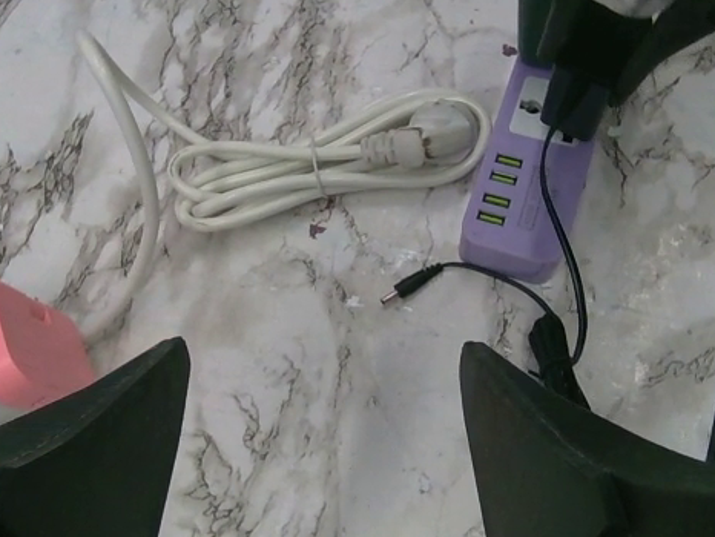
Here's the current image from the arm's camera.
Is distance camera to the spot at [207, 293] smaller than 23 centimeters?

no

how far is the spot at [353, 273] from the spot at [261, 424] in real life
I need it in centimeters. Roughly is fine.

roughly 9 centimeters

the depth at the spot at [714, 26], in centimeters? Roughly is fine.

roughly 18 centimeters

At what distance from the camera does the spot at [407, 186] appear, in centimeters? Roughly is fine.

roughly 32 centimeters

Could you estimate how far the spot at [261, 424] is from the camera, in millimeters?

roughly 297 millimeters

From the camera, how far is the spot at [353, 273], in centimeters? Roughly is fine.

roughly 32 centimeters

